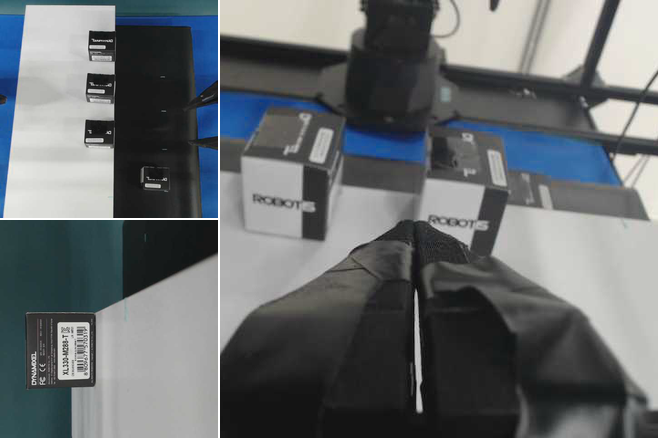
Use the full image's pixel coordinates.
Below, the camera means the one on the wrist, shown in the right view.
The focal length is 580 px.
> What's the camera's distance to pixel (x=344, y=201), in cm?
38.5 cm
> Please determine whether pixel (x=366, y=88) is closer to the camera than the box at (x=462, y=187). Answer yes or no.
No
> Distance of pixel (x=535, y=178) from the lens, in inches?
21.3 in
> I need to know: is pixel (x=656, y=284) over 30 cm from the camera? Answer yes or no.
Yes
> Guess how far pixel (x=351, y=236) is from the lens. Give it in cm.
35.8 cm
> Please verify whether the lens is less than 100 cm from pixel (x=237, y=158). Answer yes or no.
Yes
